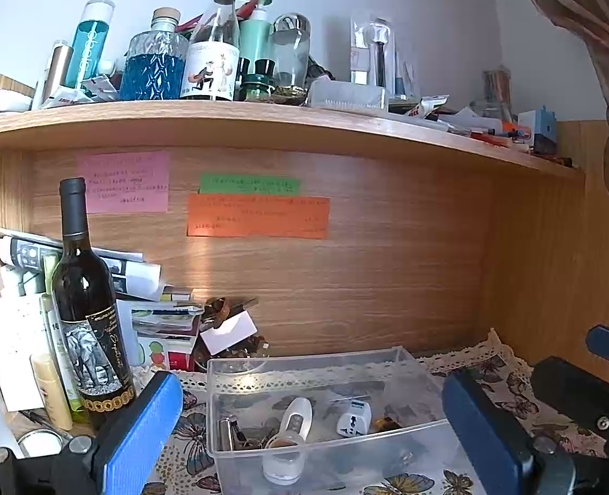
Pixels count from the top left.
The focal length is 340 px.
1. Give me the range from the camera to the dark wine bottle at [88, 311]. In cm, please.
Around 26.3 cm
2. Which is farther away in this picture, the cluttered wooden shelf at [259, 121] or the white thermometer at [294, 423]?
The white thermometer
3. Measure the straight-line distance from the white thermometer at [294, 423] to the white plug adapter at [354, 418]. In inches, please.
Around 2.6 in
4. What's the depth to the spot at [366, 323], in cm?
Around 54.8 cm
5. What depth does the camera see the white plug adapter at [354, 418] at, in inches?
Around 12.9 in
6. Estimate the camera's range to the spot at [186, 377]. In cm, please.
Around 37.4 cm
